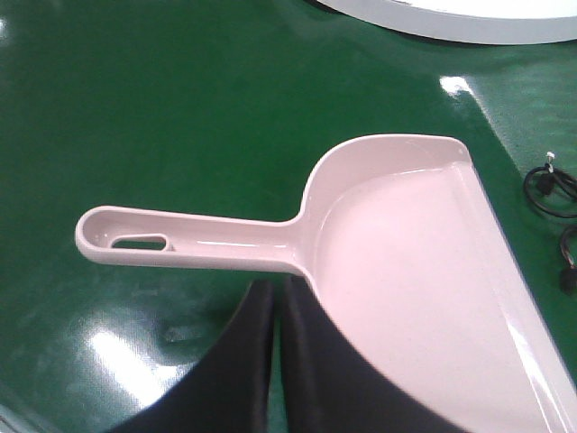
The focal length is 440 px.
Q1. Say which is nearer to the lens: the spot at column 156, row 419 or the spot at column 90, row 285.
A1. spot at column 156, row 419

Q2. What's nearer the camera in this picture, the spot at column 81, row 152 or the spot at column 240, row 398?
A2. spot at column 240, row 398

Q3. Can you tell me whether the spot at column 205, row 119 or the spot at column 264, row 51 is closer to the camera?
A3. spot at column 205, row 119

